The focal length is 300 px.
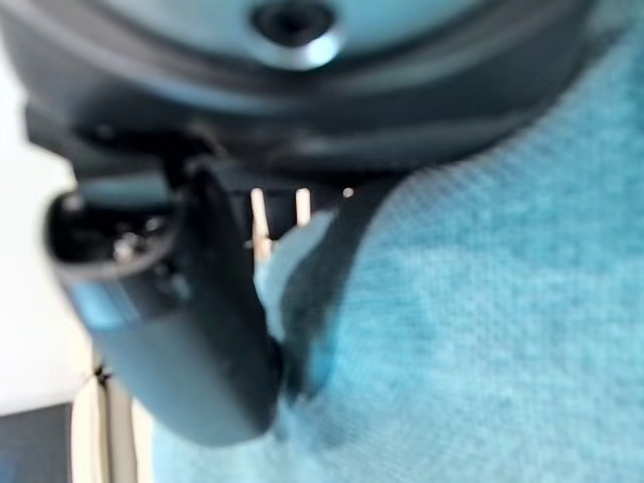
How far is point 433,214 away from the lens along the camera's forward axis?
0.246 feet

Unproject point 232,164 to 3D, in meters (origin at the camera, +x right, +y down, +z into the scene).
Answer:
(-0.019, -0.019, 0.067)

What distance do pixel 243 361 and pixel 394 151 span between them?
63 millimetres

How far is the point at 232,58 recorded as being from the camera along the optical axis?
0.046m

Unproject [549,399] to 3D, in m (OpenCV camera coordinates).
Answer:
(0.049, 0.031, 0.064)

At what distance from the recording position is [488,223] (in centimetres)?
7.0

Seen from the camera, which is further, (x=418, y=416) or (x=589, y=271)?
(x=418, y=416)

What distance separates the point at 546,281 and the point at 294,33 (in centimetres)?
6.7

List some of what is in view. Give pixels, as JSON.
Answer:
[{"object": "teal cloth", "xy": [483, 332]}]

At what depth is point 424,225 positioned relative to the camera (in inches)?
2.96

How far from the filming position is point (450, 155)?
6.6cm

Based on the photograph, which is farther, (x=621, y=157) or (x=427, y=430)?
(x=427, y=430)

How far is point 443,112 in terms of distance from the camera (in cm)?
5.6

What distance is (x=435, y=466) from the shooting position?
7.9 centimetres

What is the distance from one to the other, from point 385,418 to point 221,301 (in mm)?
55

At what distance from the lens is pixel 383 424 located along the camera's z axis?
0.084m

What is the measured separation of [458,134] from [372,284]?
40 mm
